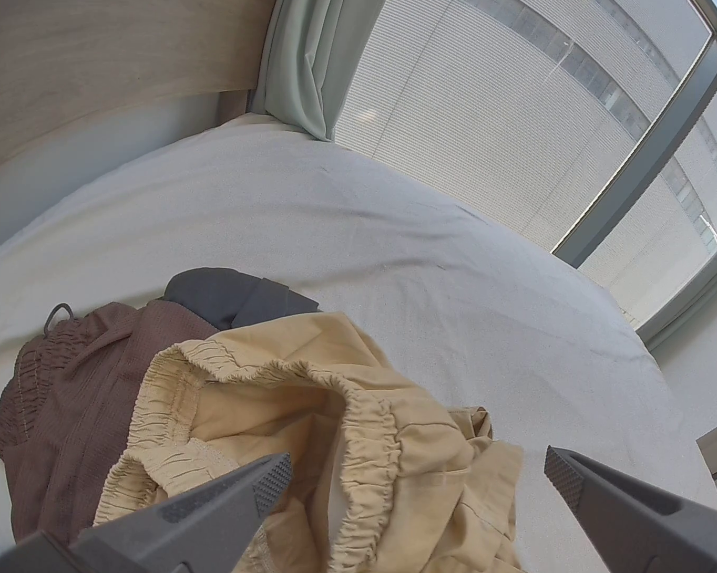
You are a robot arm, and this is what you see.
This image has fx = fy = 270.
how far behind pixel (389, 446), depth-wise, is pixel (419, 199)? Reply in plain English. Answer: From the camera, pixel (419, 199) is more distant than pixel (389, 446) by 72.0 centimeters.
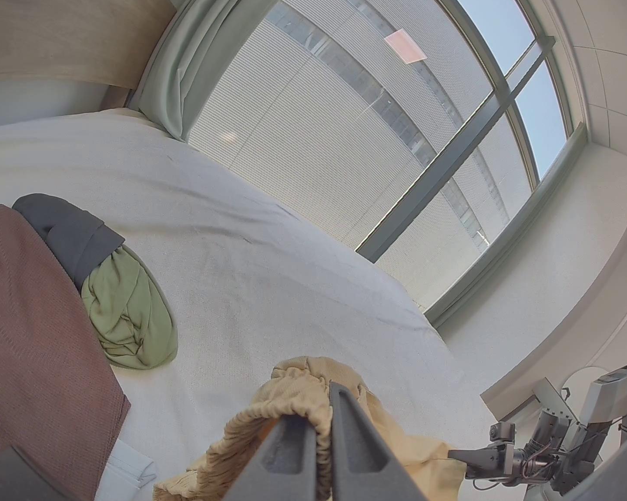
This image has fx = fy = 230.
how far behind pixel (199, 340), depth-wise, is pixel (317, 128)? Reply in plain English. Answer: From the camera, pixel (317, 128) is more distant than pixel (199, 340) by 89.4 centimeters.
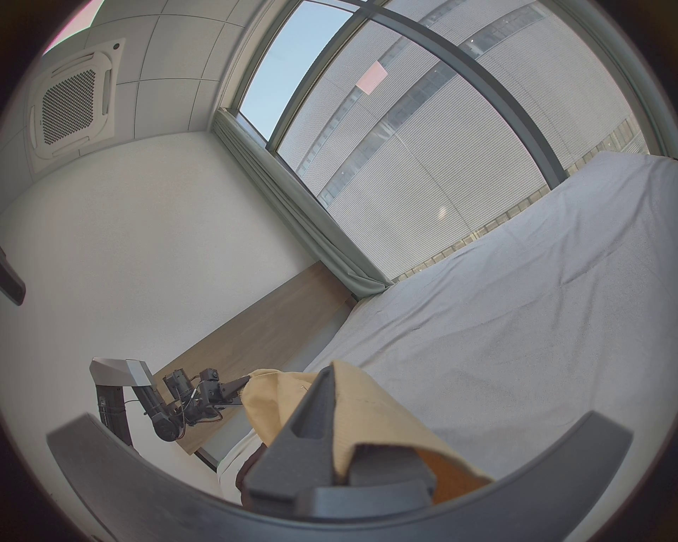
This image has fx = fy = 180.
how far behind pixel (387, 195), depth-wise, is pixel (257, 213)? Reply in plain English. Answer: From the camera, pixel (257, 213) is more distant than pixel (387, 195) by 22.9 centimeters.
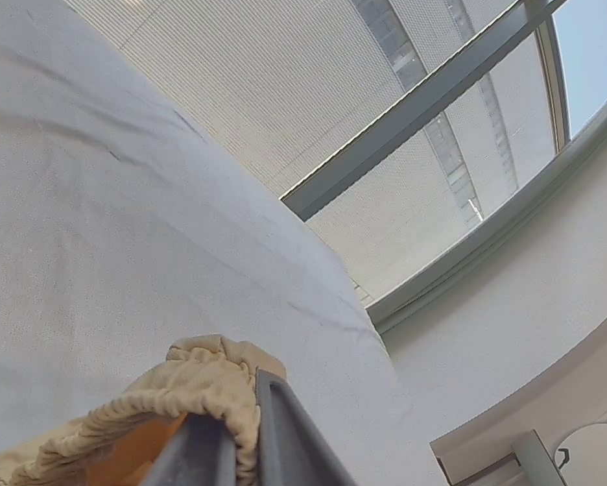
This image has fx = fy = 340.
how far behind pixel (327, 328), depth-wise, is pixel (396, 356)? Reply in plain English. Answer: From the camera, pixel (396, 356) is more distant than pixel (327, 328) by 120.5 centimeters.
